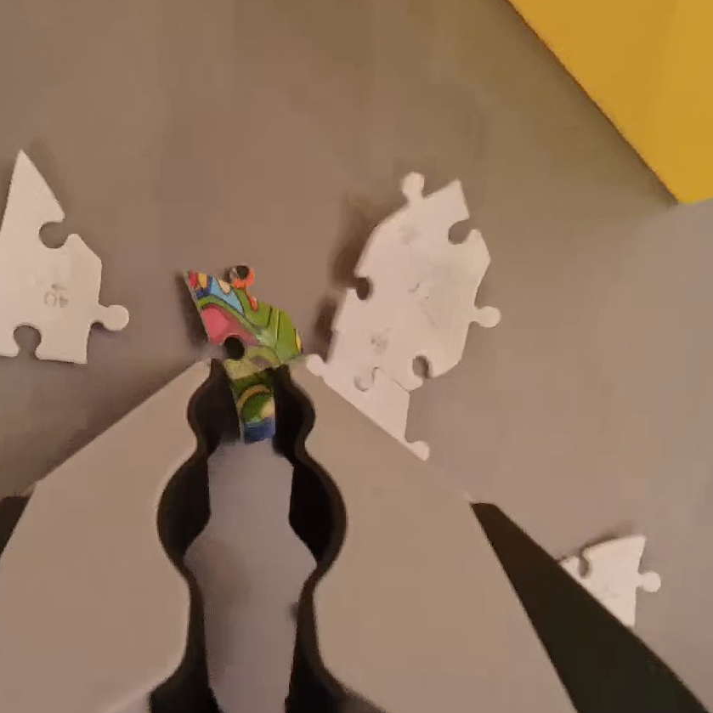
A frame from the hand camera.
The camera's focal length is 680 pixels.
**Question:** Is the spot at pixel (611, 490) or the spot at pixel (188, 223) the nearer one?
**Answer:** the spot at pixel (188, 223)

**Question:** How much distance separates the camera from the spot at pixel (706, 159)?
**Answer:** around 0.219 meters

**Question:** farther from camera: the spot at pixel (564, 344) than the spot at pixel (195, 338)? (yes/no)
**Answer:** yes

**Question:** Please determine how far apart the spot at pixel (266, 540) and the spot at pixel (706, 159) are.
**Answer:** around 0.165 meters

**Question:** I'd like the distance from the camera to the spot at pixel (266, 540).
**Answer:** around 0.152 meters

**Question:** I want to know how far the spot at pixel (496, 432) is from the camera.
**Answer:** around 0.189 meters

